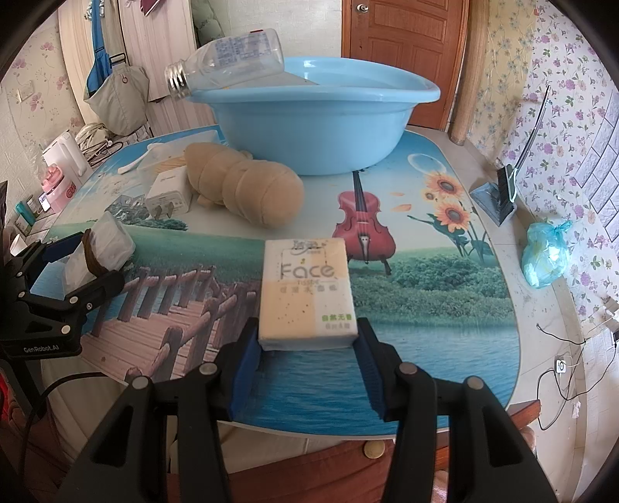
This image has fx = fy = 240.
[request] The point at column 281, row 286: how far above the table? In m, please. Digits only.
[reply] 0.023
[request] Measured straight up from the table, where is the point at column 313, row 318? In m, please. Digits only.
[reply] 0.023
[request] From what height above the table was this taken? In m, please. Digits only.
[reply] 0.124
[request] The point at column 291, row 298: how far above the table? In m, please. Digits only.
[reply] 0.023
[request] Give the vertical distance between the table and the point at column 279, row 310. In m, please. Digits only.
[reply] 0.023
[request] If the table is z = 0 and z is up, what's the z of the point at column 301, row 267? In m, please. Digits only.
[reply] 0.023
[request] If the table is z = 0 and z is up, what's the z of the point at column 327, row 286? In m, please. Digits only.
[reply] 0.023
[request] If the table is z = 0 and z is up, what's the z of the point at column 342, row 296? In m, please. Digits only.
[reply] 0.023
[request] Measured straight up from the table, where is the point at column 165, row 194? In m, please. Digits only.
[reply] 0.024
